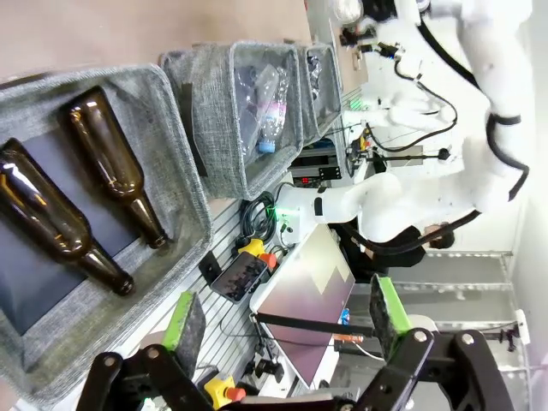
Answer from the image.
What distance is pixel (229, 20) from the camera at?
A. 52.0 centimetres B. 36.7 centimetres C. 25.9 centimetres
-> A
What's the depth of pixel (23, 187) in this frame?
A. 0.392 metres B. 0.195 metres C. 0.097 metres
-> B
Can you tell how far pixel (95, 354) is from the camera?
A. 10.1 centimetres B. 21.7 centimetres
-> B
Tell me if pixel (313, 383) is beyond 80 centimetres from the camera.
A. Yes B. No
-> A
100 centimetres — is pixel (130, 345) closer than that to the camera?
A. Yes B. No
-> A
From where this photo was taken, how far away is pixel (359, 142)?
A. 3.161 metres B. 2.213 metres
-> B
